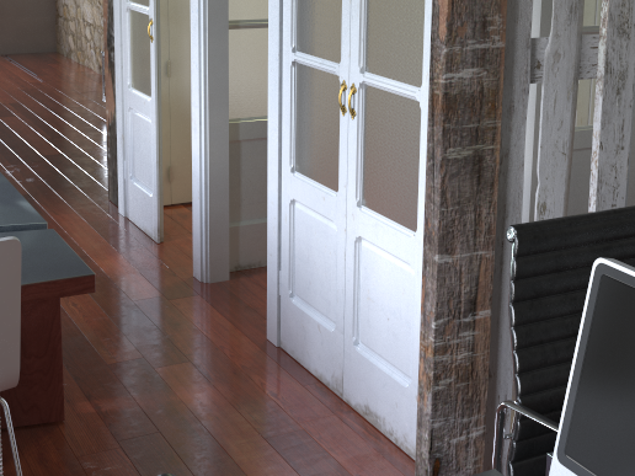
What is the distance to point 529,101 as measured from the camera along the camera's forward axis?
4.62 m

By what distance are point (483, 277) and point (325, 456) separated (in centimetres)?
103

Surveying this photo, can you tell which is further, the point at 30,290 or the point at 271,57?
the point at 271,57

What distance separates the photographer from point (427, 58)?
10.3 ft

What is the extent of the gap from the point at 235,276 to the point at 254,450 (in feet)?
5.38

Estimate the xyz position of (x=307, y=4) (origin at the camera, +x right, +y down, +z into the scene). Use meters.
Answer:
(-0.04, -0.83, 3.80)

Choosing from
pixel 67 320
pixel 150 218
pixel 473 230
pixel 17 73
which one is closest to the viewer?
pixel 473 230

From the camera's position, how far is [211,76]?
4749 millimetres

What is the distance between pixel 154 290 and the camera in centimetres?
494

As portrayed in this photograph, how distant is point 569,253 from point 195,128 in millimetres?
2663

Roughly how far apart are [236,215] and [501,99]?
260 centimetres

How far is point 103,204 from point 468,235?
3.84 metres

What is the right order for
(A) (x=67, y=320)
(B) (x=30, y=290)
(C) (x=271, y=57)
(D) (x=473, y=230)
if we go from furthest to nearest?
(A) (x=67, y=320)
(C) (x=271, y=57)
(B) (x=30, y=290)
(D) (x=473, y=230)

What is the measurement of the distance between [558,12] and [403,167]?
807 millimetres

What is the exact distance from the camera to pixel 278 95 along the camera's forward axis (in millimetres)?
4048

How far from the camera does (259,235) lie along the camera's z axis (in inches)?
205

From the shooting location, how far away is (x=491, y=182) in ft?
8.97

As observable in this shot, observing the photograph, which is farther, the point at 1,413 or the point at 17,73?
the point at 17,73

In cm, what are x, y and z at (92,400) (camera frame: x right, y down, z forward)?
(-78, 56, 391)

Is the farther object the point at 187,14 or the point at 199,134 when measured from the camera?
the point at 187,14

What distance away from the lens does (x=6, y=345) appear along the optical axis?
2816 millimetres

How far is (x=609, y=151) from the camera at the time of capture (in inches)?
116

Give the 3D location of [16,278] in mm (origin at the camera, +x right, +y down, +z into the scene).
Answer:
(-739, 97, 2732)
